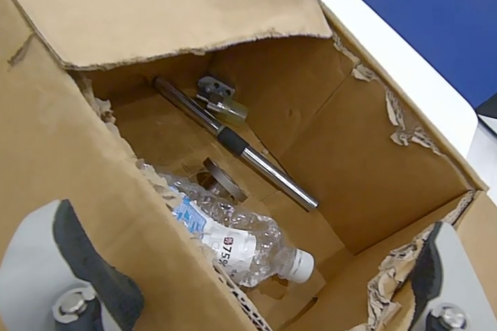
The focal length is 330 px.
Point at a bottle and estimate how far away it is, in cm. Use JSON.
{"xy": [248, 243], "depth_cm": 26.8}
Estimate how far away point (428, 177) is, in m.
0.284
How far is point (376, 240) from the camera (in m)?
0.344
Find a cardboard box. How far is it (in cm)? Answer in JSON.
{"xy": [15, 20], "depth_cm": 14.0}
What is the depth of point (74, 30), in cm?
14.9
